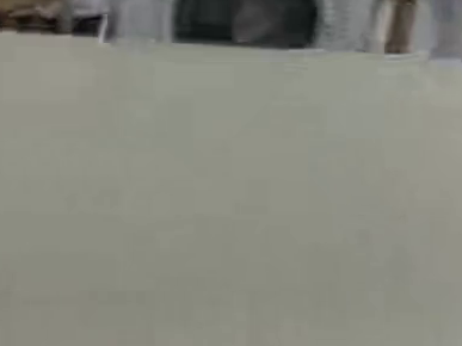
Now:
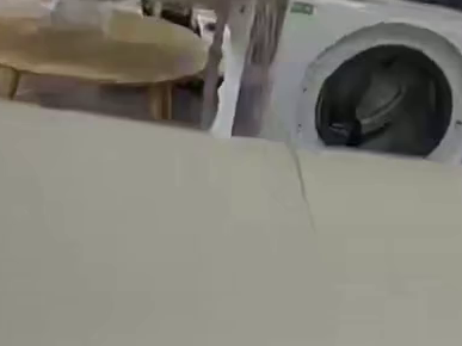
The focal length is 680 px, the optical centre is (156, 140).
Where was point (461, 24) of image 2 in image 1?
out of view
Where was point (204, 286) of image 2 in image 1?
out of view
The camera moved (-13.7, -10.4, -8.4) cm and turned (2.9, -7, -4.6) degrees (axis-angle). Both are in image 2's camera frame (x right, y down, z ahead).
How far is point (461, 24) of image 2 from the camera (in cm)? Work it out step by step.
Same point in image 1: out of view, so can't triangulate
Depth ≈ 146.3 cm
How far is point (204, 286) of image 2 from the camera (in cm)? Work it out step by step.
Same point in image 1: out of view, so can't triangulate
Depth ≈ 68.8 cm
